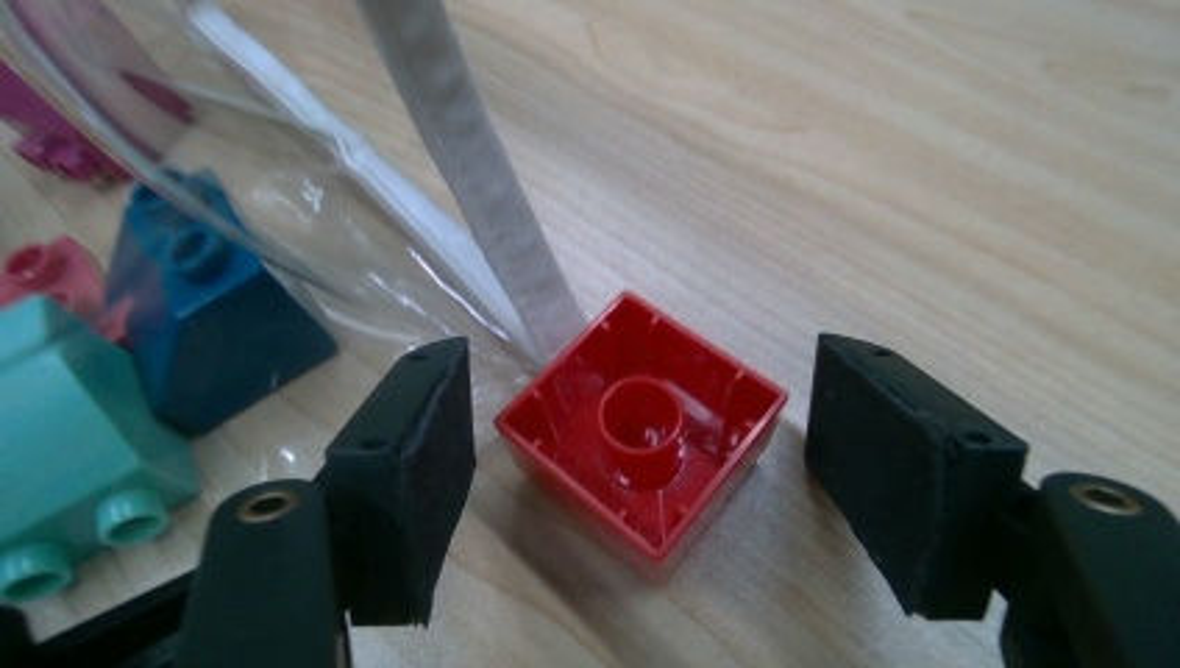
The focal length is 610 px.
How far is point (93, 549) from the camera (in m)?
0.10
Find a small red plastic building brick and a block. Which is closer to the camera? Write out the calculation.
Small red plastic building brick: at (635, 427), depth ≈ 8.7 cm
Block: at (226, 340), depth ≈ 10.7 cm
Compare the depths: 8.7 < 10.7
Answer: small red plastic building brick
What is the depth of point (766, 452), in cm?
10.7
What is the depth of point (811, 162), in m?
0.14
